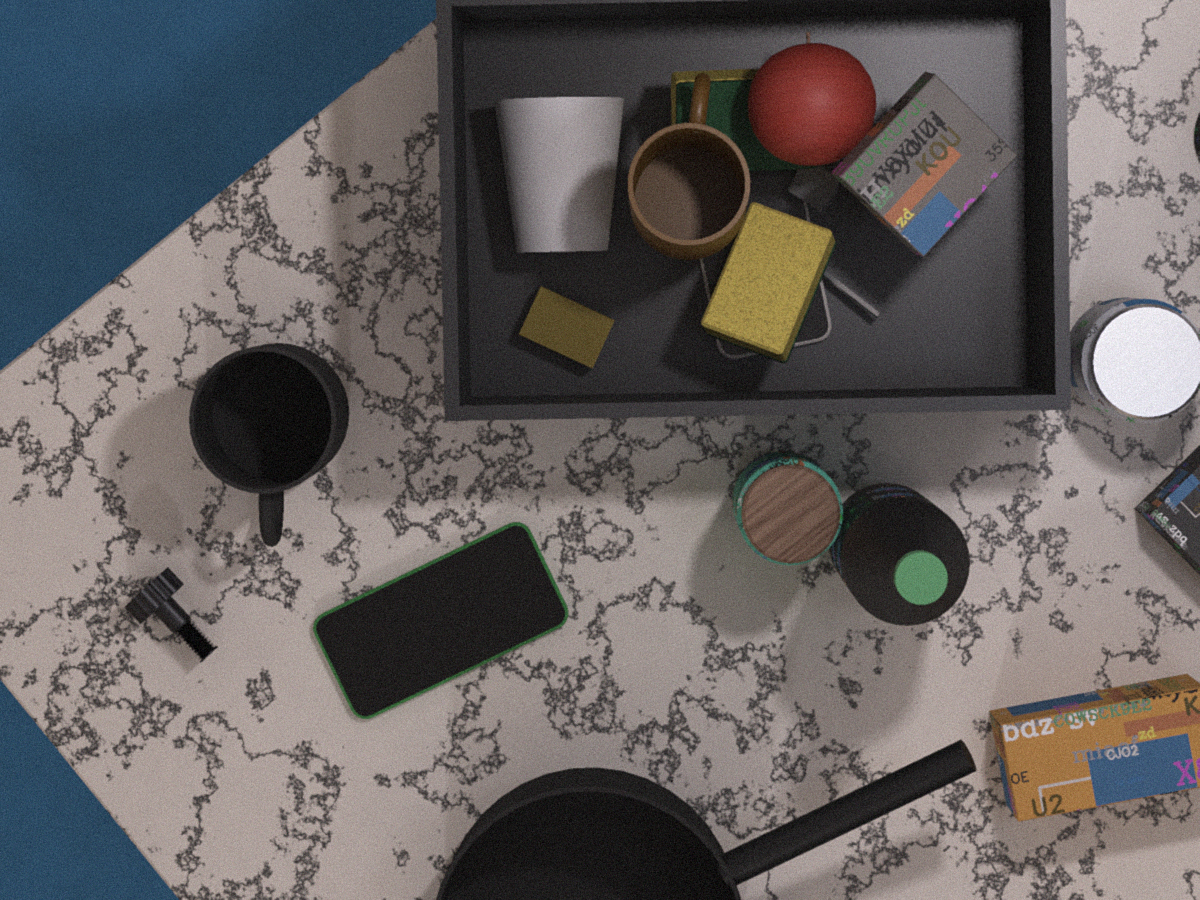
How far from the camera would you say the sponge at (768,282) is? Answer in metres.

That's 2.39 m.

How far is the sponge at (768,282) from the mug at (689,185)? Answer in metres.

Around 0.08 m, point to point.

How much distance separates the camera from the box at (924,164)? Answer in metres.

Estimated at 2.34 m.

Tell me the distance between the camera and the mug at (689,185). Answer in metres.

I'd estimate 2.40 m.

Tell me how far into the scene the jar at (1135,359) sits, measured from the camera. Answer in metres.

It's 2.37 m away.

